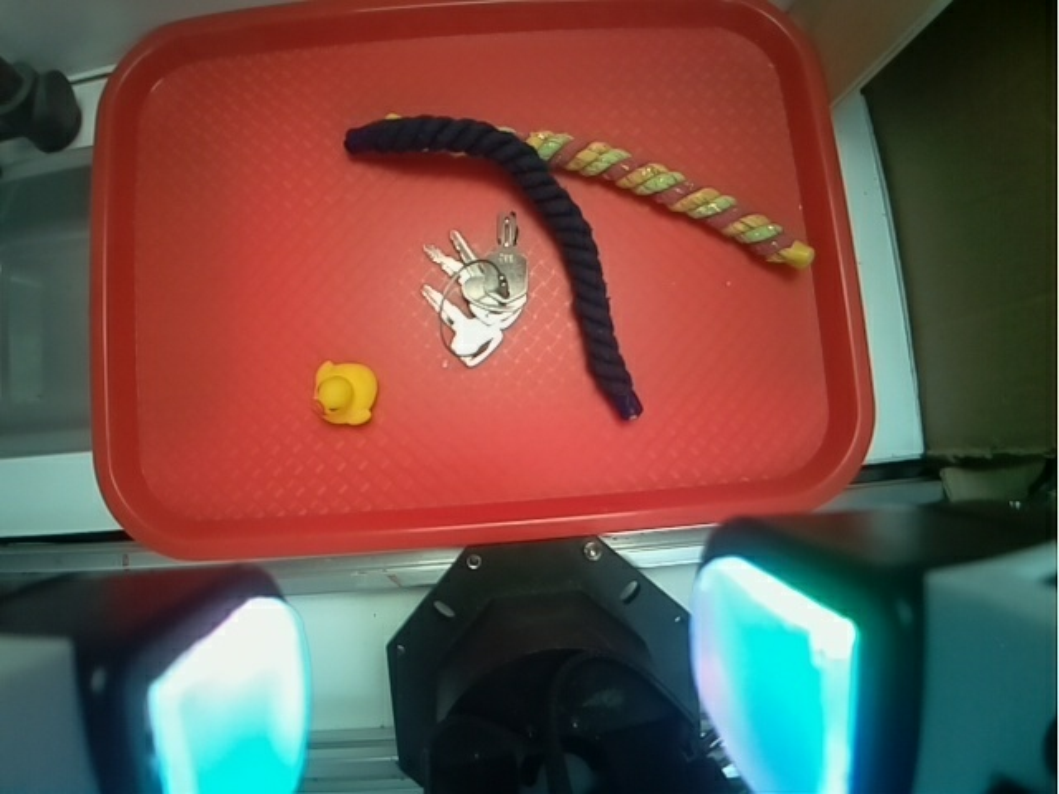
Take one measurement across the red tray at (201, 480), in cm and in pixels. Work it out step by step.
Real size: about 39.9 cm
Edge pixels: (92, 292), (851, 243)
Size in pixels = sqrt((851 - 92)^2 + (292 - 243)^2) = 761 px
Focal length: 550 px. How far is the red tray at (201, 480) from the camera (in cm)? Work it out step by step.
Depth = focal length * real size / size in pixels = 550 * 39.9 / 761 = 28.8 cm
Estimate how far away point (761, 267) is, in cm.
29.3
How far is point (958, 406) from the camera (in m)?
0.27
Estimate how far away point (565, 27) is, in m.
0.30
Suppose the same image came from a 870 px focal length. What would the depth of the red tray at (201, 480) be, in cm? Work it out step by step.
Depth = focal length * real size / size in pixels = 870 * 39.9 / 761 = 45.6 cm
